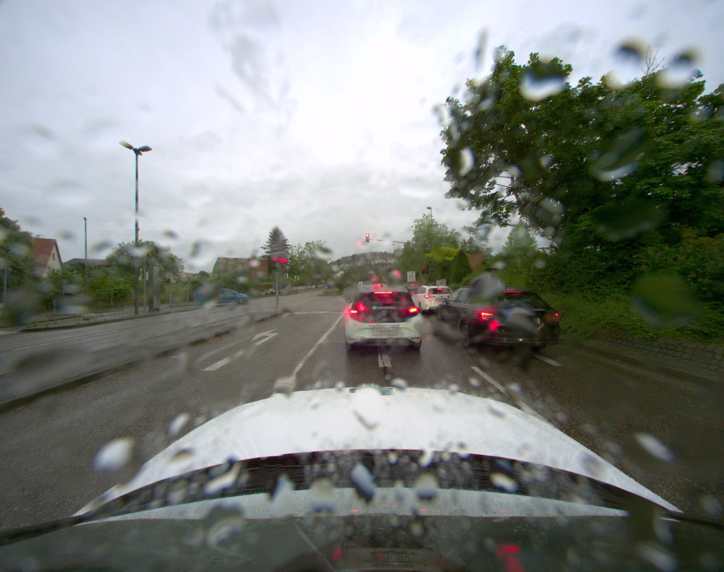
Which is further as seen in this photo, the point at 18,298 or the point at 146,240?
the point at 146,240

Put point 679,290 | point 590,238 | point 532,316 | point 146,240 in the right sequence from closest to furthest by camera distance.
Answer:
point 532,316 → point 679,290 → point 590,238 → point 146,240

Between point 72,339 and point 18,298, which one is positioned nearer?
point 72,339

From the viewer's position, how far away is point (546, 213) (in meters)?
11.1

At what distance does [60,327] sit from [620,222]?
21146mm

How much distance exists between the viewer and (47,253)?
1640 inches

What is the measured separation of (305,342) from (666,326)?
816 cm

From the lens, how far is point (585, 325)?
283 inches

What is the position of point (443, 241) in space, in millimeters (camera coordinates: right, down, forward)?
(14895, -8127, 52417)

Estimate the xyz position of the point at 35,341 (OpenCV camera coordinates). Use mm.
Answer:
(-10593, 1813, 8645)

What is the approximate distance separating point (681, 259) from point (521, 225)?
6975 mm

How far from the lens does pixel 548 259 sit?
419 inches

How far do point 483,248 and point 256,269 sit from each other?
65468 mm

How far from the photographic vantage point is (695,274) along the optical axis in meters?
6.20

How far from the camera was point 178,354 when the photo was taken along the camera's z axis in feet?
20.6

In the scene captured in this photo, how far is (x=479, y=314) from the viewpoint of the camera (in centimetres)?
584

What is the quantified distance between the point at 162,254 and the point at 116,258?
945cm

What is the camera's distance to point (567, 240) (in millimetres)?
8976

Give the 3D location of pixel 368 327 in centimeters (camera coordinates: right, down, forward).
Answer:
(4, 91, 585)

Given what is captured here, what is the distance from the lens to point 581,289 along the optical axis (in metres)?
9.12

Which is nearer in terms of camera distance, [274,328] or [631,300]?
[631,300]

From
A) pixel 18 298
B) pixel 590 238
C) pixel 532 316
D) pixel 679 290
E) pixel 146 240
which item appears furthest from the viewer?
pixel 146 240

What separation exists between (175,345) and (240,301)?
64.0ft
